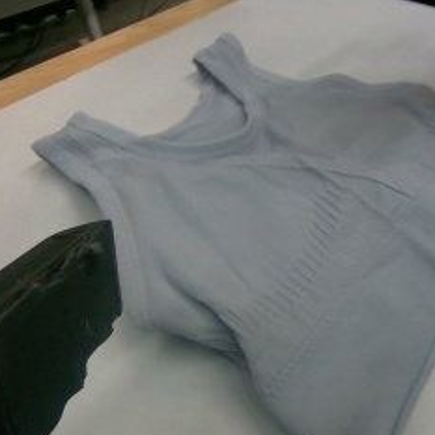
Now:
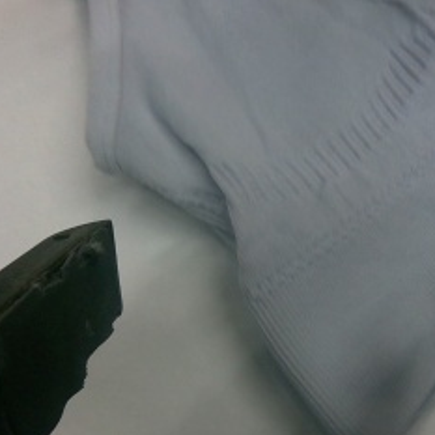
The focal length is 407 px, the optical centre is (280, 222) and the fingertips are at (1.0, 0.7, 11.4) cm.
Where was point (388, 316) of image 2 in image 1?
[354, 384]
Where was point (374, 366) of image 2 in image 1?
[352, 419]
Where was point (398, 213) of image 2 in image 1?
[344, 314]
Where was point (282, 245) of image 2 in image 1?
[277, 355]
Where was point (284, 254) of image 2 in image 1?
[280, 361]
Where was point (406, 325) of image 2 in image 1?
[367, 387]
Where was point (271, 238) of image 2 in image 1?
[269, 352]
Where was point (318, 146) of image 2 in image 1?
[282, 280]
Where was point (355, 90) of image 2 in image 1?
[298, 234]
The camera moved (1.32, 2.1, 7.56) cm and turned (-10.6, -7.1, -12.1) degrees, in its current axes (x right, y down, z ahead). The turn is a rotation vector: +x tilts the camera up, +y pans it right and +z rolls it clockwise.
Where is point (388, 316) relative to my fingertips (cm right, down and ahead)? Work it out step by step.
Match in image 1: (354, 384)
Lens distortion: small
With the camera's turn undone = (354, 384) rotated by (10.6, 7.1, 12.1) degrees = (374, 322)
Parallax in x = 374 − 388 = -14 px
Pixels from centre = 374 − 280 = 94 px
Depth = (focal length × move right − pixels from centre × move ahead) / parallax = (407 × 1.32 − 94 × 7.56) / (-14) = (537.24 − 710.64) / (-14) = -173.4 / (-14) = 12.4 cm
Right of the camera = (x − centre x) × depth / focal length = (388 − 280) × 12.4 / 407 = 3.3 cm
Down from the camera = (y − centre y) × depth / focal length = (316 − 222) × 12.4 / 407 = 2.9 cm
Offset = (right, down, depth) − fingertips = (3.3, 2.9, 12.4) − (1.0, 0.7, 11.4) = (2.3, 2.2, 1.0) cm
If I closed now, would that point be between the fingertips? no
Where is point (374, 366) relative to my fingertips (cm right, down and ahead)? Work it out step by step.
Match in image 1: (352, 419)
Lens distortion: small, but the parallax is too slight for a reliable depth
Depth ≈ 12.4 cm
Right of the camera = (x − centre x) × depth / focal length = (374 − 280) × 12.4 / 407 = 2.9 cm
Down from the camera = (y − centre y) × depth / focal length = (366 − 222) × 12.4 / 407 = 4.4 cm
Offset = (right, down, depth) − fingertips = (2.9, 4.4, 12.4) − (1.0, 0.7, 11.4) = (1.9, 3.7, 1.0) cm
If I closed now, would that point be between the fingertips? no
